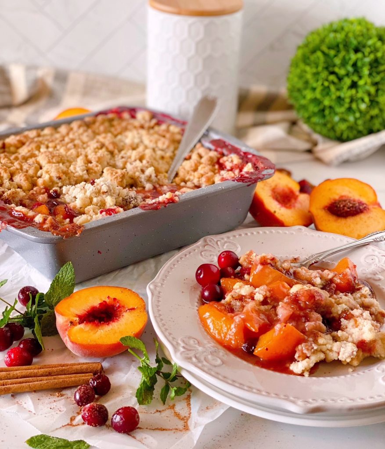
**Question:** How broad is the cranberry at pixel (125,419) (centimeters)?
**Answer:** 1.8 cm or so.

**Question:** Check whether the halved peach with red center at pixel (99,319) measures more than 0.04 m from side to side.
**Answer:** yes

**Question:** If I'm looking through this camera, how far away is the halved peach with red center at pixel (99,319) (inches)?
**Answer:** Approximately 26.3 in.

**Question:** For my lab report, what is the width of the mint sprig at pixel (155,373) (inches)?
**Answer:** Something like 1.4 in.

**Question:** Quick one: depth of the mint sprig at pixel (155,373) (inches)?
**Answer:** Close to 25.0 in.

